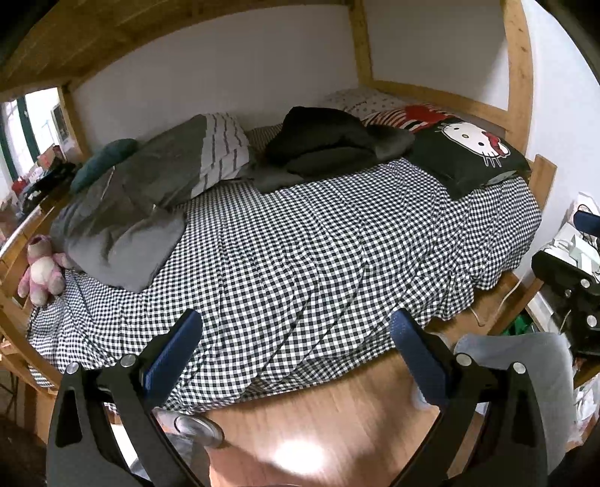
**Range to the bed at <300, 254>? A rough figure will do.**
49 cm or so.

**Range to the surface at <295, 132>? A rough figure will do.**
74 cm or so.

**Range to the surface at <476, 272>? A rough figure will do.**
49 cm or so.

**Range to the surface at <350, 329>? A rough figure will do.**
42 cm or so.

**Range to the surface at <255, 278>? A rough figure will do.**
45 cm or so.

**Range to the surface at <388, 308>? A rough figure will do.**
45 cm or so.

